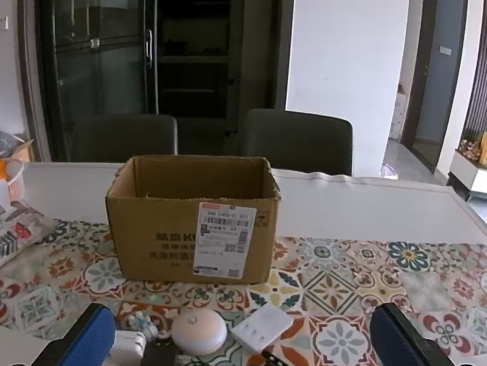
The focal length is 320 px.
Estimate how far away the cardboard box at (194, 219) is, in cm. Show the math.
True span ≈ 23.3 cm
Edges: (108, 217), (276, 221)
Span in pixels = √((276 − 108)² + (221 − 217)²) = 168 px
Depth = focal length × true span ÷ span in pixels = 320 × 23.3 ÷ 168 = 44.4 cm
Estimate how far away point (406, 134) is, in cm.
352.1
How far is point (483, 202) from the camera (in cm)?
229.9
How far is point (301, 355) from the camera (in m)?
0.388
